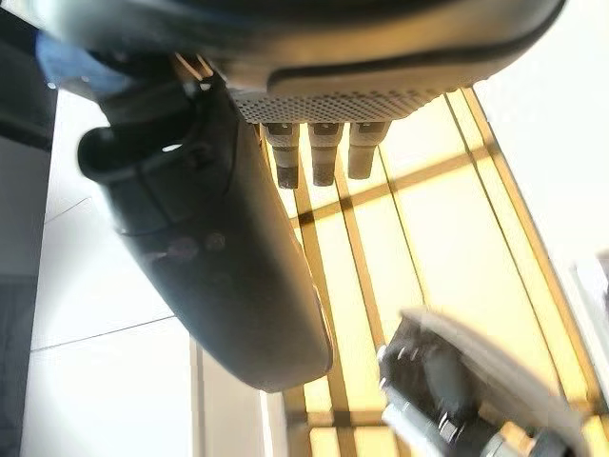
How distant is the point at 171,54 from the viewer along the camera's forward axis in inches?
1.73

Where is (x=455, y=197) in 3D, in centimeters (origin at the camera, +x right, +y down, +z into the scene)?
(40.0, -10.8, 76.2)

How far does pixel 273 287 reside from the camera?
0.223ft

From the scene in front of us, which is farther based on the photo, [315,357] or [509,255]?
[509,255]

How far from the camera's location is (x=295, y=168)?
16.1 cm

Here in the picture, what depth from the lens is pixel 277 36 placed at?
4.3cm

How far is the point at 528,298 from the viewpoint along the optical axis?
2.110 ft

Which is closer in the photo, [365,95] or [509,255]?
[365,95]

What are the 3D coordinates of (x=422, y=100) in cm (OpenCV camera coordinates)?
(3.0, -3.5, 7.3)

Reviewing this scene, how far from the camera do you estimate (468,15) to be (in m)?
0.043

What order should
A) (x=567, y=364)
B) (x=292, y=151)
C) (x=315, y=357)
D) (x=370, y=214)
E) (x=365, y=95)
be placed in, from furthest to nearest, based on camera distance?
1. (x=370, y=214)
2. (x=567, y=364)
3. (x=292, y=151)
4. (x=315, y=357)
5. (x=365, y=95)

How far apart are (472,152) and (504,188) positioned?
0.418 ft

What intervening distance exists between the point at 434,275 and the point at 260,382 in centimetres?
74.8

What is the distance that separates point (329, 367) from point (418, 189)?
0.795 metres

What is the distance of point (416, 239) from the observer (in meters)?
0.786

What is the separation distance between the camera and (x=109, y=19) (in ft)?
0.126

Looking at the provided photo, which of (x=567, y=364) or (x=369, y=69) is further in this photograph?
(x=567, y=364)

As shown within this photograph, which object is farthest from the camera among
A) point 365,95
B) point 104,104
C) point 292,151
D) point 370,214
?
point 370,214

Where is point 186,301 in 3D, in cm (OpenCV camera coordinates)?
(-2.6, 1.4, 6.3)

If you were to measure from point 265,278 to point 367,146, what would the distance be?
0.097 meters

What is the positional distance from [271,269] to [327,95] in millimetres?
42

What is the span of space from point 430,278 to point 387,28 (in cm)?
78.6

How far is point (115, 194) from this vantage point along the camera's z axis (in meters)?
0.049
